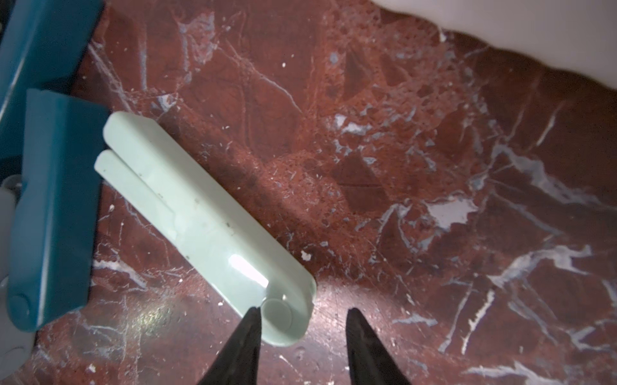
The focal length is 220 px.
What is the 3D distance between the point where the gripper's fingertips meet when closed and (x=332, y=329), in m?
0.041

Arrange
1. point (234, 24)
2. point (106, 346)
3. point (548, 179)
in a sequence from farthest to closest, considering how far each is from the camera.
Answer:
point (106, 346)
point (234, 24)
point (548, 179)

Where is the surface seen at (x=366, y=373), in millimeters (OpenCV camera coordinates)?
(22, 57, 73)

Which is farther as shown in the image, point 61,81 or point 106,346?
point 106,346

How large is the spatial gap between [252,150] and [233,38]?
6.0 cm

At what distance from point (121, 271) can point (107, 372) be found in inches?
3.02

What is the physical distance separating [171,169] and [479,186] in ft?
0.503

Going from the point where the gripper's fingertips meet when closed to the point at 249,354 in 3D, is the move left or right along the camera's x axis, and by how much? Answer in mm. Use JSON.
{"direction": "left", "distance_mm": 20}

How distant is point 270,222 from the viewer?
0.128m

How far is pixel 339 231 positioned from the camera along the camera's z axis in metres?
0.120

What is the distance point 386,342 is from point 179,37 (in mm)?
205

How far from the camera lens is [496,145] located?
0.102 m

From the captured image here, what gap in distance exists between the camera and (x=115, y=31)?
13.9cm

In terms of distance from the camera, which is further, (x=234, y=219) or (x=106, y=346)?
(x=106, y=346)

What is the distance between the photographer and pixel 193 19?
0.127m

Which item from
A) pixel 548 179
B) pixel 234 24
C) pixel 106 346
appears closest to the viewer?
pixel 548 179

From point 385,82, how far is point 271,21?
0.228 ft

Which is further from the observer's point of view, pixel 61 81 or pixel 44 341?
pixel 44 341

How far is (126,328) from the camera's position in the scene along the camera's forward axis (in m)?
0.155

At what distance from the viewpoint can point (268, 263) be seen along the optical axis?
103 millimetres

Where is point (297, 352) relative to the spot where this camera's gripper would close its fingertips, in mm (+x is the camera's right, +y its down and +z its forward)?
(-3, 39, 35)

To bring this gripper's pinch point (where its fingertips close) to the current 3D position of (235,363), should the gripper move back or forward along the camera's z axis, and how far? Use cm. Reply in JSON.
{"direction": "back", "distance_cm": 3.1}

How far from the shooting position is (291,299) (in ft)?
0.328

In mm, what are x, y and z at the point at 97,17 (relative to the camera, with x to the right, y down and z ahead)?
(-130, -106, 139)

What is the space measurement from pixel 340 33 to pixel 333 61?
1.3 centimetres

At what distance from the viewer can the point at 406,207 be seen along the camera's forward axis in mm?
112

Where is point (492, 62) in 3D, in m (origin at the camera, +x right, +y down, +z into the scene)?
(0.089, -0.057, 0.100)
